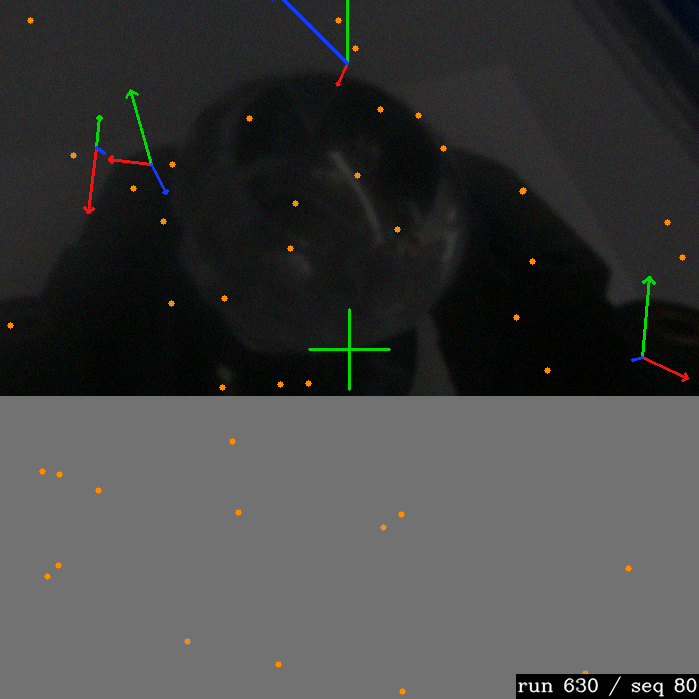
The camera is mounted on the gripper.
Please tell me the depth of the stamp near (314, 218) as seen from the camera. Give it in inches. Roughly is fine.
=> 3 in.
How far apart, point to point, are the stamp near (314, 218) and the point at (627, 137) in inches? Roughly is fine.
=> 5 in.
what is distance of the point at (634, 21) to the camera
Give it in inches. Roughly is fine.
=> 8 in.
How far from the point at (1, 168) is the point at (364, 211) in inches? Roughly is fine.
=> 4 in.
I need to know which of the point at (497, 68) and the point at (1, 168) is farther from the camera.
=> The point at (497, 68).
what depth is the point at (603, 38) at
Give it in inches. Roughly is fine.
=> 8 in.
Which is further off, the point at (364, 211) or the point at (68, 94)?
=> The point at (68, 94).
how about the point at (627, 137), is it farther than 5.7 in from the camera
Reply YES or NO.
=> YES.
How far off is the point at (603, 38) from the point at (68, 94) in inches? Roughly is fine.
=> 5 in.
